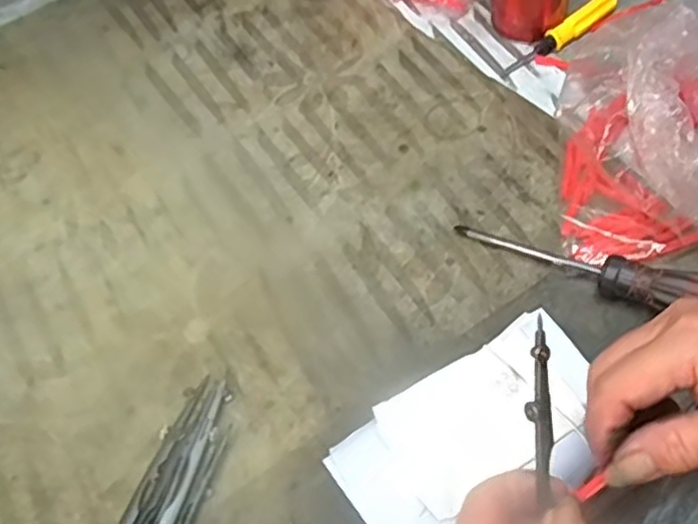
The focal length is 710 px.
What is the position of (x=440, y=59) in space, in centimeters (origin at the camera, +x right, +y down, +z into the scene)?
(7.1, -15.2, 53.7)

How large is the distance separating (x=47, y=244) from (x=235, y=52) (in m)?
0.196

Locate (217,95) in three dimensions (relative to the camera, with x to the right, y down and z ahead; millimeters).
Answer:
(-89, -118, 547)

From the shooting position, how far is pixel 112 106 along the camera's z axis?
0.559 m

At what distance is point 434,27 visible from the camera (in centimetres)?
55.4

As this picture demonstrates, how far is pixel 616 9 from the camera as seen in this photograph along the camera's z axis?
538 mm

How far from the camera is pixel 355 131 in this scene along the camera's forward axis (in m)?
0.512

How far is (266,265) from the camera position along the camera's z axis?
0.456 meters

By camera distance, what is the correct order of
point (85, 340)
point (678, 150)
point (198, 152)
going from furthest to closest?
point (198, 152) > point (85, 340) > point (678, 150)

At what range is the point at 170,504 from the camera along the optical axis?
38.0cm

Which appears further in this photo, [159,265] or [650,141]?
[159,265]

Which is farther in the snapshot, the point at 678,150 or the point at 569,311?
the point at 569,311

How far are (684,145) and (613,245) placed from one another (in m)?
0.074

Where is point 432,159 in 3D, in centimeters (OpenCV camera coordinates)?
(5.8, -6.9, 48.4)

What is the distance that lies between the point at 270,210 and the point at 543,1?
251mm

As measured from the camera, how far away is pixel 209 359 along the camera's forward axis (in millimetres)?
430

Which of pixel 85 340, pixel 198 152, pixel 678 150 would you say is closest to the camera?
pixel 678 150

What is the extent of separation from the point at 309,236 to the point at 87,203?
0.154 meters

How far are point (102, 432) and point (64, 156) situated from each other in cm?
21.4

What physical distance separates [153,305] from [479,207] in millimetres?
208

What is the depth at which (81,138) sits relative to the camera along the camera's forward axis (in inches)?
21.57

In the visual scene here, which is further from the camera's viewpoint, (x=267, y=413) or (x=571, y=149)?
(x=571, y=149)

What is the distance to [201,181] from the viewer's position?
0.505 meters
